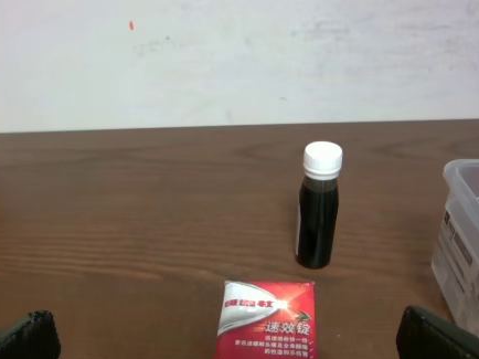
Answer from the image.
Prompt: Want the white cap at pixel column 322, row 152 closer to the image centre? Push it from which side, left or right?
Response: right

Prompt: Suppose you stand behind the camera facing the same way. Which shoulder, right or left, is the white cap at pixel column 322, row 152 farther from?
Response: left

